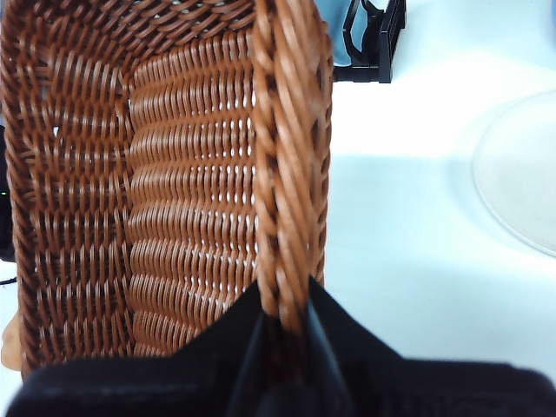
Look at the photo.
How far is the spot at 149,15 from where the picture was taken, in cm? 21.5 cm.
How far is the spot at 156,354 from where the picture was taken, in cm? 22.7 cm.
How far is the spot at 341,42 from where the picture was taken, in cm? 51.5 cm.
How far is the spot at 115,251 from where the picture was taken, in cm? 24.7 cm.
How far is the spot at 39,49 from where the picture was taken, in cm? 22.1 cm.
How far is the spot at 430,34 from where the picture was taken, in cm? 56.1 cm.
